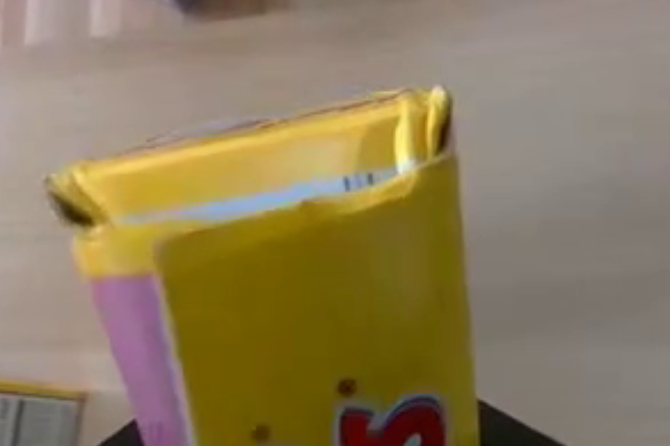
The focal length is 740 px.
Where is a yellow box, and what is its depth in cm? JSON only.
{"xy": [268, 245], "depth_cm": 6.2}
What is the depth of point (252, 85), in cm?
24.0
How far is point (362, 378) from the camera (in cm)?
6.6
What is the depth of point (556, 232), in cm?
20.5
